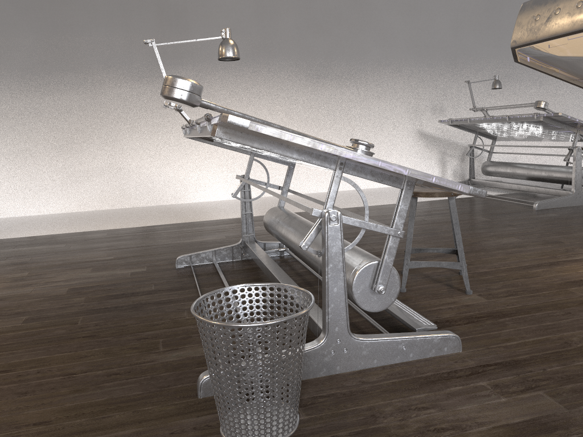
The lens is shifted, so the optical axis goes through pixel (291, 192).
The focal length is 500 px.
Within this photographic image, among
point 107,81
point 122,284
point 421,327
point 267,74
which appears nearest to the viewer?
point 421,327

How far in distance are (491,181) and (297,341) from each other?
5.40 m

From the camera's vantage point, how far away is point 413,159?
24.1 ft

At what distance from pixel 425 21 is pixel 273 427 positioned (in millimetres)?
6796

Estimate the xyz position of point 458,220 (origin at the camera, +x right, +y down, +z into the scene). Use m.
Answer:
(0.84, 0.14, 2.55)

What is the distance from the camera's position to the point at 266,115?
22.0 ft

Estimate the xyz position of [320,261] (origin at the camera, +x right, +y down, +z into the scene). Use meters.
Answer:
(0.13, 0.30, 2.21)

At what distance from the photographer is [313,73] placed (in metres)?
6.83

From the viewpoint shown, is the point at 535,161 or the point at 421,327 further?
the point at 535,161

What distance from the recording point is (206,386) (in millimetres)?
1648

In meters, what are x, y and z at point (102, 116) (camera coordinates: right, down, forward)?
(-2.32, -0.93, 6.19)

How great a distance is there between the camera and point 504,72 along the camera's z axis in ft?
24.9

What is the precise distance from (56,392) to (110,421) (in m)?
0.32

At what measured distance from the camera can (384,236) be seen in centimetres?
398

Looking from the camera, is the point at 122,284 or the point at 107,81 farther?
the point at 107,81

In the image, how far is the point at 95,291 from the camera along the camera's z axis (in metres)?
2.88

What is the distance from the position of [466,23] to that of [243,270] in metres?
5.86

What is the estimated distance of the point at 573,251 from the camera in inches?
129

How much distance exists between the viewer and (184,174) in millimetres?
6514

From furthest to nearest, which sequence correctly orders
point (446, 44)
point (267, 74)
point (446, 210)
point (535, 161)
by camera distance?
point (535, 161) → point (446, 44) → point (267, 74) → point (446, 210)

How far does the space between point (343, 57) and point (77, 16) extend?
11.2 feet

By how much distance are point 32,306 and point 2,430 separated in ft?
4.11

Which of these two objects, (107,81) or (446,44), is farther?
(446,44)
